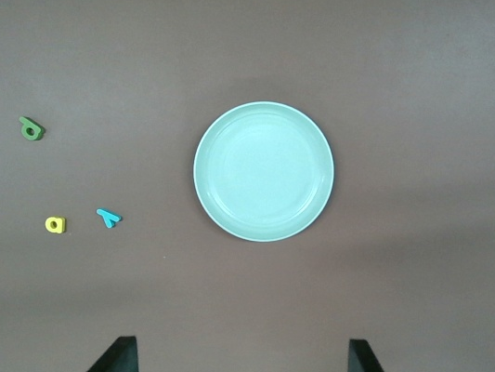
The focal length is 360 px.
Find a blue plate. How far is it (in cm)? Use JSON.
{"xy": [264, 161], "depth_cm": 52.4}
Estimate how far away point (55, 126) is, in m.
0.51
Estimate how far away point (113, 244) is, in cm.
55.4
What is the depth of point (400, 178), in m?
0.54
